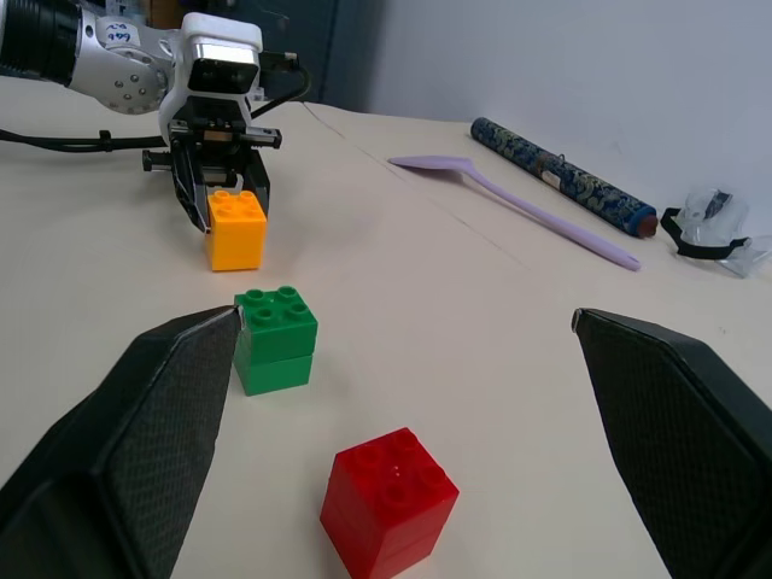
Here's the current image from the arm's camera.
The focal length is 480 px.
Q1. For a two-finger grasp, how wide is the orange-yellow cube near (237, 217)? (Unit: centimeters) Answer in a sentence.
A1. I'd put it at 3.1 centimetres.

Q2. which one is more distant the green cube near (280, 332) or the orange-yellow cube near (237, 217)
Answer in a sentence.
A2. My answer is the orange-yellow cube.

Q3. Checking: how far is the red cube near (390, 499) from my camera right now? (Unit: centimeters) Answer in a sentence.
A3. It's about 14.7 centimetres away.

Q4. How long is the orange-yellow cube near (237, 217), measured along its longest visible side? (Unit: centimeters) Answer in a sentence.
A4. I make the orange-yellow cube near (237, 217) about 4.6 centimetres.

